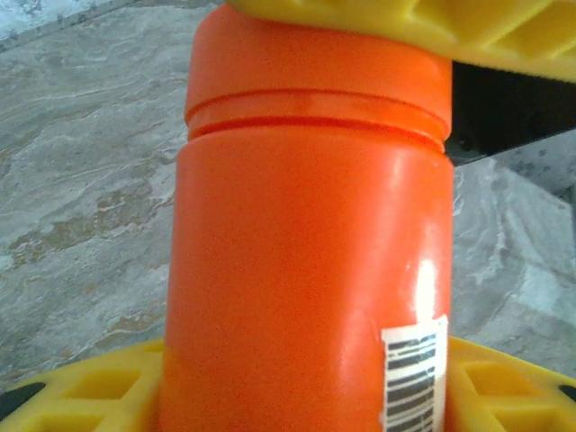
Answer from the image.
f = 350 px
Operator: What is the range offset of the spot at pixel (95, 175) behind the spot at pixel (149, 310)? Write numbers in words.
Robot: five centimetres
Operator: Find the depth of the spot at pixel (13, 316). Write numbers in words.
Robot: twenty-four centimetres
Operator: Can you tell if the spot at pixel (496, 386) is more than 5 centimetres away from the camera?
Robot: yes
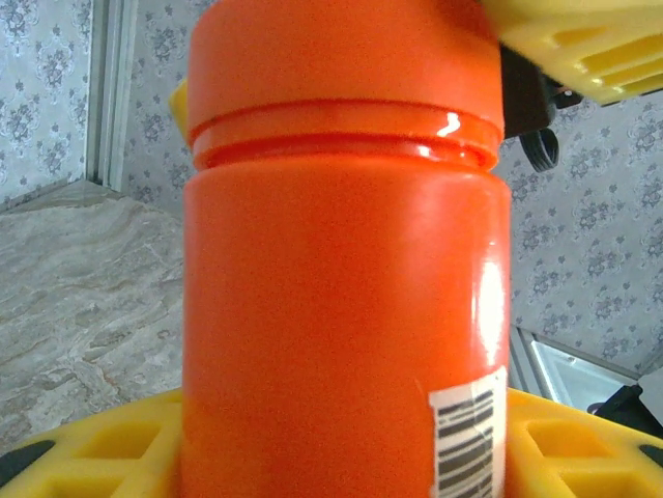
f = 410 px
Operator: What is the range offset of the spot at pixel (537, 408) behind the spot at pixel (403, 319)? Write numbers in words.
Robot: two centimetres
Operator: Find the depth of the spot at pixel (620, 103). Write numbers in words.
Robot: fifty centimetres
Operator: Can you tell if the spot at pixel (591, 73) is more than 9.3 centimetres away from the camera?
Robot: no
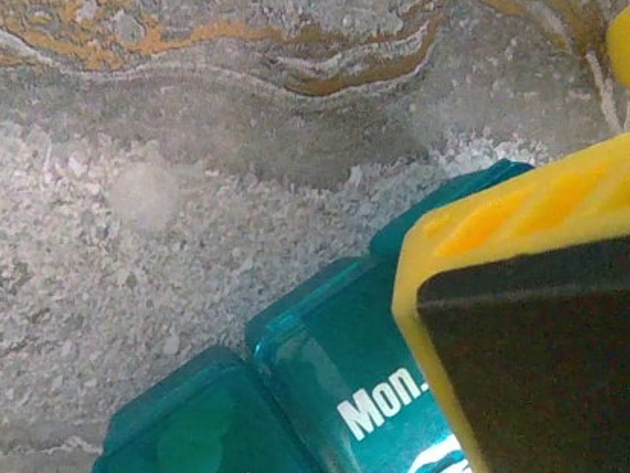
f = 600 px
Operator: Find the depth of the spot at pixel (426, 330). Write numbers in words.
Robot: six centimetres
Operator: Can you tell if the spot at pixel (472, 55) is more than 8 centimetres away from the camera?
Robot: yes
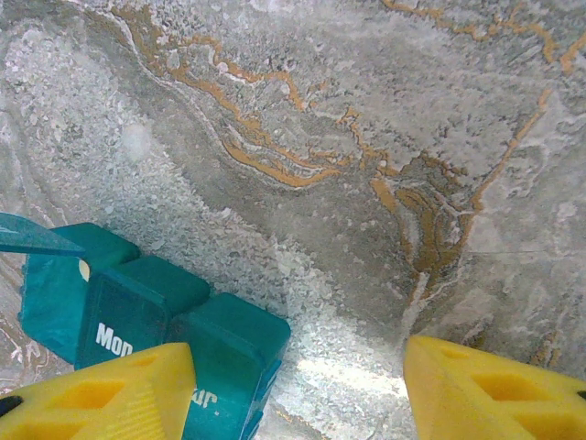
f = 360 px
Operator: Find the depth of the spot at pixel (441, 115). Write numbers in words.
Robot: eight centimetres
Operator: Can you tell if the spot at pixel (499, 334) is more than 7 centimetres away from the camera?
Robot: yes
